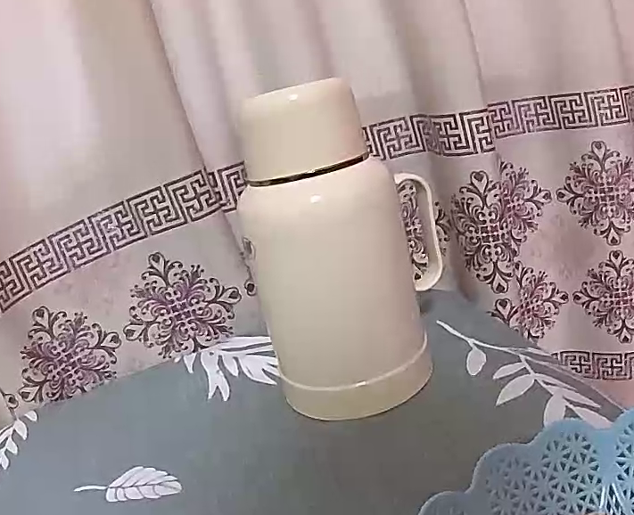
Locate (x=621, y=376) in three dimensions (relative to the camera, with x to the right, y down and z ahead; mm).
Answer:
(476, 173, 752)

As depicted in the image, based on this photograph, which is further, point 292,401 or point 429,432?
point 292,401

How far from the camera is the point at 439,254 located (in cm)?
45.3

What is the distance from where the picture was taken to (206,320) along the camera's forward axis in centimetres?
62.7

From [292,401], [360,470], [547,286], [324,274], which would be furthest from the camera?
[547,286]

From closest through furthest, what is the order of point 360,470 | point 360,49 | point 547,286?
1. point 360,470
2. point 360,49
3. point 547,286

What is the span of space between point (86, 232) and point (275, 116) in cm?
33.1

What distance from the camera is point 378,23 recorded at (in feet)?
2.017

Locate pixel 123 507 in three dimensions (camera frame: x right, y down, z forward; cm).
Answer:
(-14.9, 17.3, 35.7)

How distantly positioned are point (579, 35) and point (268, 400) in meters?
0.601

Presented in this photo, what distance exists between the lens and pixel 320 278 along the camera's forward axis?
0.381m

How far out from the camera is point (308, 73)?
60.1 centimetres

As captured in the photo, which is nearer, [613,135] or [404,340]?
[404,340]

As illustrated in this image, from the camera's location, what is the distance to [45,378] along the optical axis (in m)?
0.582

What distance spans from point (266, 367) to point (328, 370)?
12.9cm

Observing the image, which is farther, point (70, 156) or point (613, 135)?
point (613, 135)

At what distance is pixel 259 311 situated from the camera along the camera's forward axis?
0.623 m

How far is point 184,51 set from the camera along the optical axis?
0.566 metres

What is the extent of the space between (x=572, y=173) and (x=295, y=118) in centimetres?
49.4

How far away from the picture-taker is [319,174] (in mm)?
373

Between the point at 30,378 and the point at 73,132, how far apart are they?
27.7 centimetres

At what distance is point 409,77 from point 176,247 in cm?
33.2

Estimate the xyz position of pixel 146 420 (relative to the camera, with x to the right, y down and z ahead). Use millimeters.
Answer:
(-160, 141, 471)
